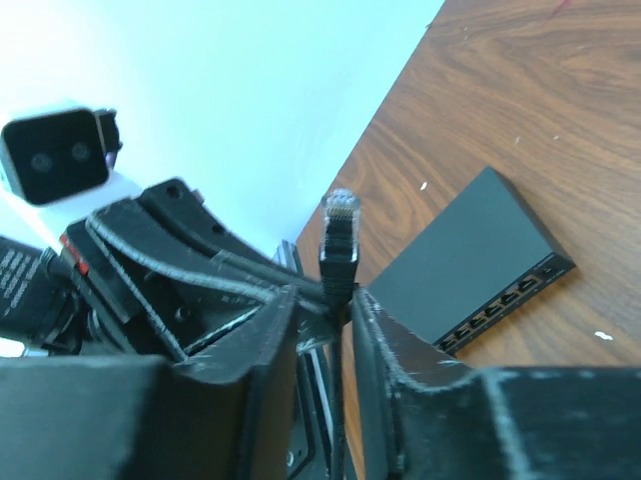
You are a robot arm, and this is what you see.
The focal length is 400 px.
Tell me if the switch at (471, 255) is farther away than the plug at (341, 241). Yep.
